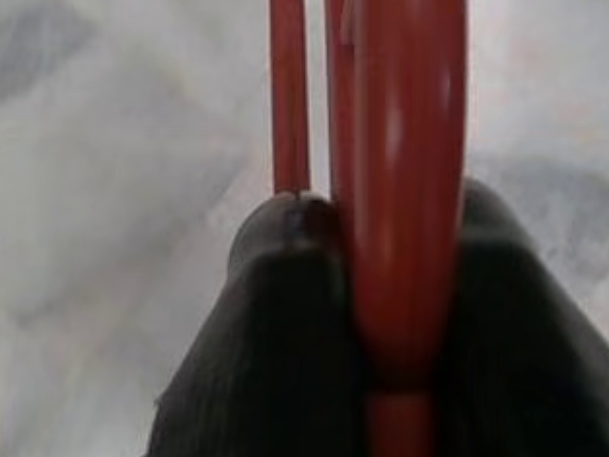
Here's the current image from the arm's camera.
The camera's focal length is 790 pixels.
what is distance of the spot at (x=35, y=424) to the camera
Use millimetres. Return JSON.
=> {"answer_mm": 664}
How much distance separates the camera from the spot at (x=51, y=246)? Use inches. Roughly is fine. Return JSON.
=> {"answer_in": 26}
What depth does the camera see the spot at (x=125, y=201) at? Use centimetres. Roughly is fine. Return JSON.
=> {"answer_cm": 67}
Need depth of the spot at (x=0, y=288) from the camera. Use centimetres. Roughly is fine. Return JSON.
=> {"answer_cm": 67}
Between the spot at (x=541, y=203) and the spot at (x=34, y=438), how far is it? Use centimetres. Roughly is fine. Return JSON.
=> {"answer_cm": 47}
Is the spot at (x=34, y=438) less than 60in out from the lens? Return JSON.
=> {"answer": true}
